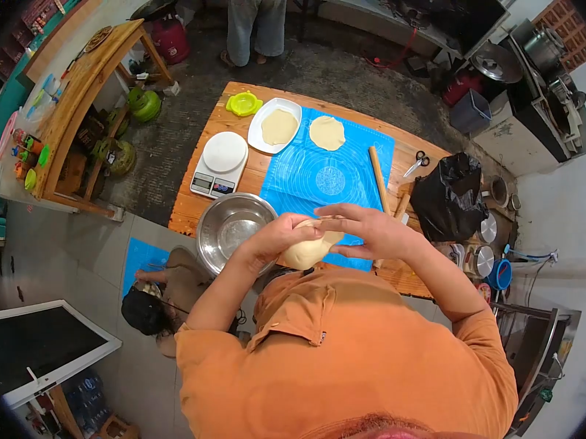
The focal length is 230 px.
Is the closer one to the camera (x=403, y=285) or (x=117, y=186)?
(x=403, y=285)

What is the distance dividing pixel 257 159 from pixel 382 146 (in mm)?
432

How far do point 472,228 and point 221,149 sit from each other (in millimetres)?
856

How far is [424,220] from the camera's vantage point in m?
0.66

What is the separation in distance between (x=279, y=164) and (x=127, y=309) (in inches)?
33.57

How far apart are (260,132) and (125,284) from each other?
150.4cm

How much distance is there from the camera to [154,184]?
4.502 feet

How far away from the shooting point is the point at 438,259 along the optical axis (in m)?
0.32

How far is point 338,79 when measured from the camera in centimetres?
159.1

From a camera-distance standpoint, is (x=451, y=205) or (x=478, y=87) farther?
(x=478, y=87)

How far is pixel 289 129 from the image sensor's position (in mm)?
699

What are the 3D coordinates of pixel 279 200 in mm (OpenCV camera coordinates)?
(-41, -58, 685)

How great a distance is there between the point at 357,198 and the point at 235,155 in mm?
404

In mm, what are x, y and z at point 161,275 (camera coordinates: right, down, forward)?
(-741, 313, 1081)

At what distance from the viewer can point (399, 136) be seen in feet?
2.41

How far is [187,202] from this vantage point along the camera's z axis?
0.65 m

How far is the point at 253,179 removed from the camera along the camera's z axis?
27.02 inches

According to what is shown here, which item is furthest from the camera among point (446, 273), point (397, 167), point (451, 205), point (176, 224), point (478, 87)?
point (478, 87)

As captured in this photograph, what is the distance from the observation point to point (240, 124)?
27.58 inches

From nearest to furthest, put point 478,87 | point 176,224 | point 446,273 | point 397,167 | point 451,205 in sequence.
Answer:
1. point 446,273
2. point 451,205
3. point 176,224
4. point 397,167
5. point 478,87

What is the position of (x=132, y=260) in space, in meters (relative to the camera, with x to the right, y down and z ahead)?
(-1.175, 0.301, 1.321)

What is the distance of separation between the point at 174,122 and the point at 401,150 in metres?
1.55

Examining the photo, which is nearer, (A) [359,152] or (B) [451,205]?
(B) [451,205]
